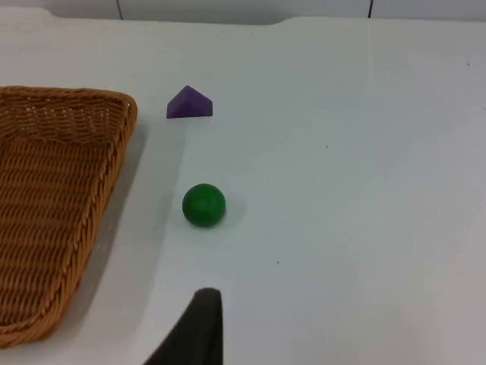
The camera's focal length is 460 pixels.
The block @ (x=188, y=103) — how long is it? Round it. Somewhere around 6 centimetres.
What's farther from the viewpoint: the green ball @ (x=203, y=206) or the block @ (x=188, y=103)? The block is the more distant one.
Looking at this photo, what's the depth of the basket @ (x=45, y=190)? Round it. Its depth is about 51 centimetres.
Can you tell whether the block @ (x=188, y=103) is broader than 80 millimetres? no
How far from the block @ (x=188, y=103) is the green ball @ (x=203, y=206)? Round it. Roughly 18 centimetres in a straight line.
